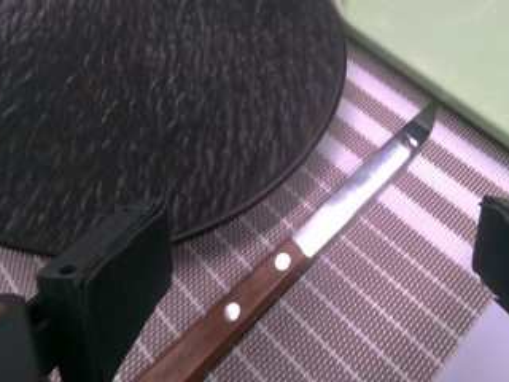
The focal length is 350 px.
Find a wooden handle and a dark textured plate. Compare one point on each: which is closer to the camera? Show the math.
Wooden handle: at (191, 355), depth: about 13.0 cm
Dark textured plate: at (126, 101), depth: about 17.5 cm
Depths: 13.0 < 17.5
Closer: wooden handle
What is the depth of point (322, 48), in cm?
17.2
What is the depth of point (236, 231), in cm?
15.5
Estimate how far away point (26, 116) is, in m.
0.166
